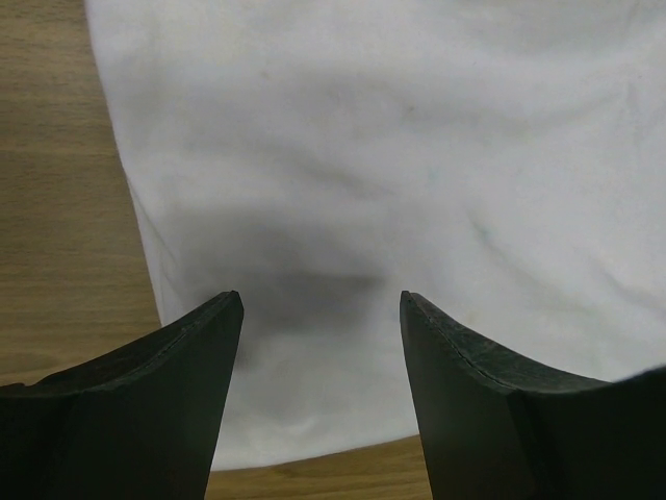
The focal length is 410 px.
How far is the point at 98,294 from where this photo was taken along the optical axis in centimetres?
15.5

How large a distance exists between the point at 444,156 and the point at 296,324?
0.091 meters

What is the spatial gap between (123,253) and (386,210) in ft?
0.331

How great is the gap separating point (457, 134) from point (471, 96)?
14mm

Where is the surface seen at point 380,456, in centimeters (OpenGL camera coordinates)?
(2.3, -10.3, -20.9)

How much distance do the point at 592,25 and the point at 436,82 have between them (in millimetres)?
64

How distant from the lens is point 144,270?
155 mm

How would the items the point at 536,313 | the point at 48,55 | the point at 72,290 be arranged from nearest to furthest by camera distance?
the point at 48,55, the point at 72,290, the point at 536,313

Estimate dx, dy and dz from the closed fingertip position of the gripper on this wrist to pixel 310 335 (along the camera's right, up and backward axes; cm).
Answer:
(-0.5, -1.8, -2.6)

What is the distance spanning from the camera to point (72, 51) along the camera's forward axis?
0.129 m

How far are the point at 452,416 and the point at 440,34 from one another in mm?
124

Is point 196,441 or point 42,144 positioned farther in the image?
point 42,144

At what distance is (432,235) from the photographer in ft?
0.543

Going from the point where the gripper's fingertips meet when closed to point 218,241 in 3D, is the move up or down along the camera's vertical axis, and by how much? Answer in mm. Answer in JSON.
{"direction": "up", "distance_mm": 22}

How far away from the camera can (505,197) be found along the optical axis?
16.5 cm

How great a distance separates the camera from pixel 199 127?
5.58 inches

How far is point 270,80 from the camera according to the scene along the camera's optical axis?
0.140 meters

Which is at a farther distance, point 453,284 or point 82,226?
point 453,284

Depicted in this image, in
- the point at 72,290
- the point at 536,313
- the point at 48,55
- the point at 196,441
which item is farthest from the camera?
the point at 536,313

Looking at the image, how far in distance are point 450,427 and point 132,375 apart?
67 mm

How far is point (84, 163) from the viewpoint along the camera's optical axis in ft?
0.458

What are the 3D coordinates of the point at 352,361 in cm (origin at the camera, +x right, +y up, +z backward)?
(0.7, -4.6, -17.8)

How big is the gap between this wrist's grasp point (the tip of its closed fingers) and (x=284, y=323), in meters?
0.031

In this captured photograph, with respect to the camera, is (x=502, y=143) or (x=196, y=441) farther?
(x=502, y=143)

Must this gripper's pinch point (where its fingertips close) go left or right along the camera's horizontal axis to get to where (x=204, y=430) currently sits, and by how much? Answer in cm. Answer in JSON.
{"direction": "left", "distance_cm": 3.0}

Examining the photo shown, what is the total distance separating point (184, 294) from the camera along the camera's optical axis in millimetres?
160

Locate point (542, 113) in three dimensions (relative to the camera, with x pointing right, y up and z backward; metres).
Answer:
(0.080, 0.055, -0.157)
